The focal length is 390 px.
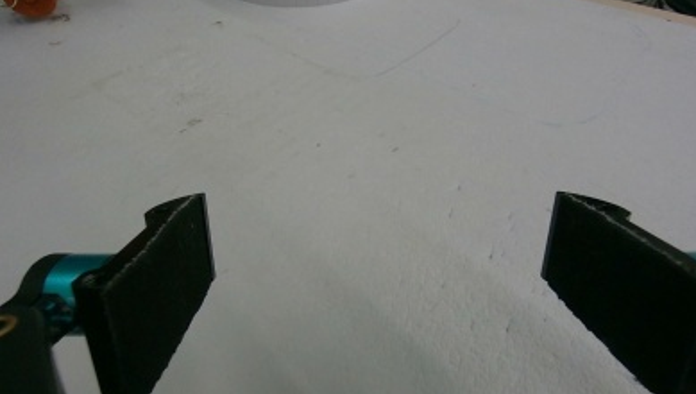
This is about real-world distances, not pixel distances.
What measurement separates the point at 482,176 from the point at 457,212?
1.12 inches

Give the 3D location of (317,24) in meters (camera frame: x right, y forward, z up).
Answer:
(-0.025, 0.322, 0.144)

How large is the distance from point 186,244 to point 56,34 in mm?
355

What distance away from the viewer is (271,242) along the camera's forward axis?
0.172 m

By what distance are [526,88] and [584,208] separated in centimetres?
18.5

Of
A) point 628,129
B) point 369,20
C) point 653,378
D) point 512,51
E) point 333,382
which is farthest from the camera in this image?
point 369,20

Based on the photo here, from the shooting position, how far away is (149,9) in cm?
35.4

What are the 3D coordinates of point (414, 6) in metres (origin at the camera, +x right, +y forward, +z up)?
(0.058, 0.340, 0.166)

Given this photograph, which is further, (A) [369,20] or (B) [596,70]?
(A) [369,20]

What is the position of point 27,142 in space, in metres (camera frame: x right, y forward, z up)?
(-0.192, 0.224, 0.033)

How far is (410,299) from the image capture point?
15.3 cm

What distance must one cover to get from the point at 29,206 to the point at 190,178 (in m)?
0.080

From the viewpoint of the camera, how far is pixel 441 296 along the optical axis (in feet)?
0.505

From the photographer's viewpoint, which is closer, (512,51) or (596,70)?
(596,70)

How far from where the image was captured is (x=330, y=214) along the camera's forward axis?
183 millimetres

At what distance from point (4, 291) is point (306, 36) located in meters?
0.251

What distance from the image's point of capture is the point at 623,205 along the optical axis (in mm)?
183

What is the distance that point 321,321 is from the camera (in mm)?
147

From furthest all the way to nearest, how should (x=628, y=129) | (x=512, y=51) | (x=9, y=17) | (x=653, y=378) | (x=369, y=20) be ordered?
(x=9, y=17)
(x=369, y=20)
(x=512, y=51)
(x=628, y=129)
(x=653, y=378)

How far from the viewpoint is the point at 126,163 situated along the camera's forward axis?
20.9 cm

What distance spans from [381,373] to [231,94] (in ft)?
0.646

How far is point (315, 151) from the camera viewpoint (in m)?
0.214
